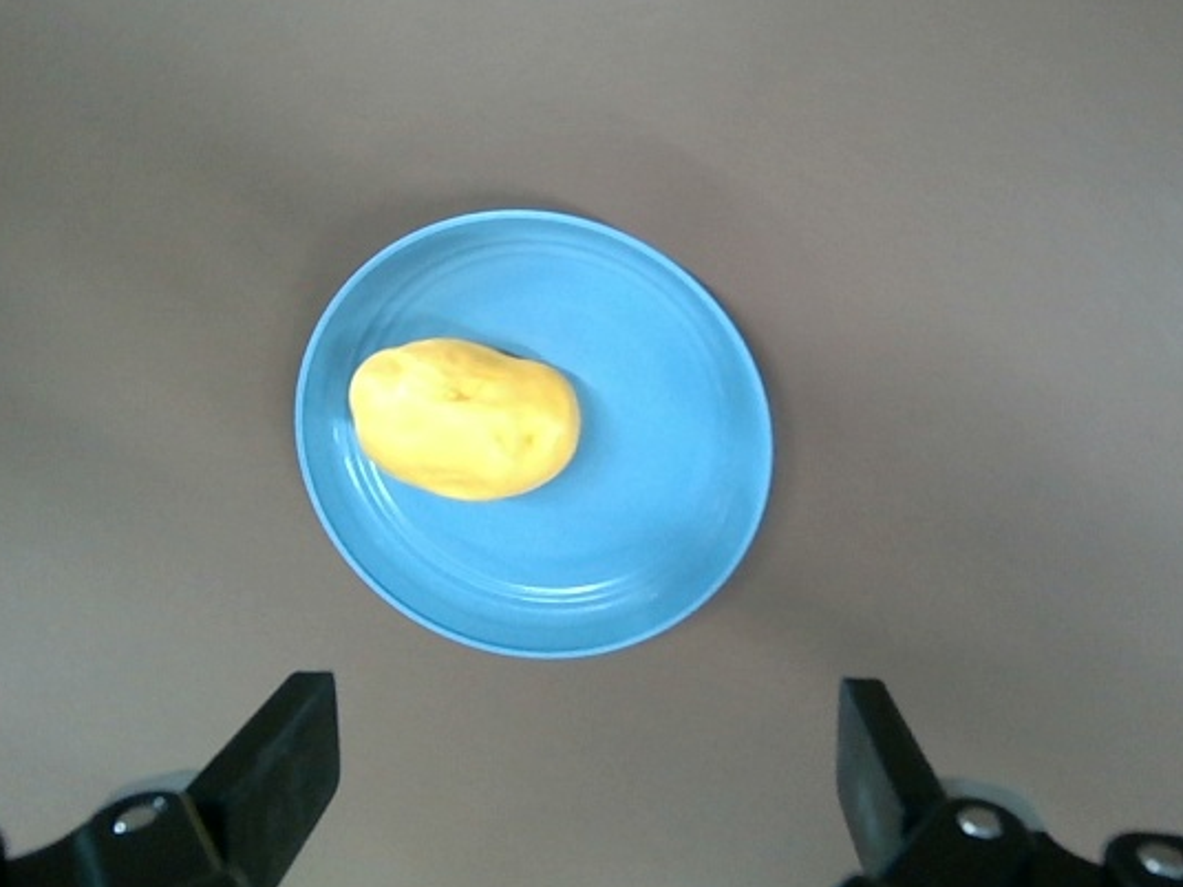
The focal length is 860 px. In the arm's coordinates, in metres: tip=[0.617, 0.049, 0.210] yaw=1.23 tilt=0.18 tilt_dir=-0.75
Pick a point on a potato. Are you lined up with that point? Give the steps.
Potato: at (466, 420)
Where the gripper would land: (656, 392)
Gap right in the image ≈ -0.068 m
Gap up in the image ≈ 0.001 m
Image right, in the arm's axes = (cos(yaw), sin(yaw)) = (cos(1.23), sin(1.23)) = (0.334, 0.942)
Image up, in the arm's axes = (-sin(yaw), cos(yaw)) = (-0.942, 0.334)
Move = gap right × image right + gap up × image up = -0.068 × (0.334, 0.942) + 0.001 × (-0.942, 0.334) = (-0.024, -0.064) m
New position = tip + move = (0.617, 0.049) + (-0.024, -0.064) = (0.593, -0.015) m
Distance to move = √((-0.024)² + (-0.064)²) = 0.068 m
Lined up (within 0.02 m)? 0.068 ≥ 0.02, so no
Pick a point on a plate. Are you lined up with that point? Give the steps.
Plate: at (656, 457)
Where the gripper would land: (656, 392)
Gap right in the image ≈ 0.000 m
Gap up in the image ≈ -0.029 m
Image right, in the arm's axes = (cos(yaw), sin(yaw)) = (cos(1.23), sin(1.23)) = (0.334, 0.942)
Image up, in the arm's axes = (-sin(yaw), cos(yaw)) = (-0.942, 0.334)
Move = gap right × image right + gap up × image up = 0.000 × (0.334, 0.942) + (-0.029) × (-0.942, 0.334) = (0.027, -0.010) m
New position = tip + move = (0.617, 0.049) + (0.027, -0.010) = (0.644, 0.039) m
Distance to move = √(0.027² + (-0.010)²) = 0.029 m
Lined up (within 0.02 m)? 0.029 ≥ 0.02, so no
